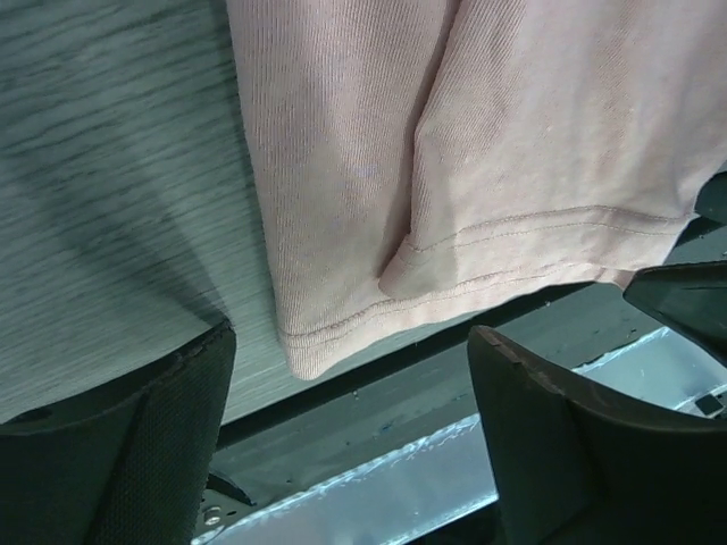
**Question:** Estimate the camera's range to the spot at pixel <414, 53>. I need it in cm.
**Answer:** The spot at pixel <414, 53> sits about 9.9 cm away.

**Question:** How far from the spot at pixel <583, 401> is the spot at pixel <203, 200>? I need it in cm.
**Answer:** I get 9.4 cm.

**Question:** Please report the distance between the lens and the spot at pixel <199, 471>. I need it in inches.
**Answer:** About 4.6 in.

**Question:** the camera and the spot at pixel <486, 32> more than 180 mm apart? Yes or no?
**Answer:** no

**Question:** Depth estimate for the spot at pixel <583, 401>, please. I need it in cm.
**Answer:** It's roughly 8.2 cm from the lens.

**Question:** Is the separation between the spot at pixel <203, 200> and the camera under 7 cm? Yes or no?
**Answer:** no

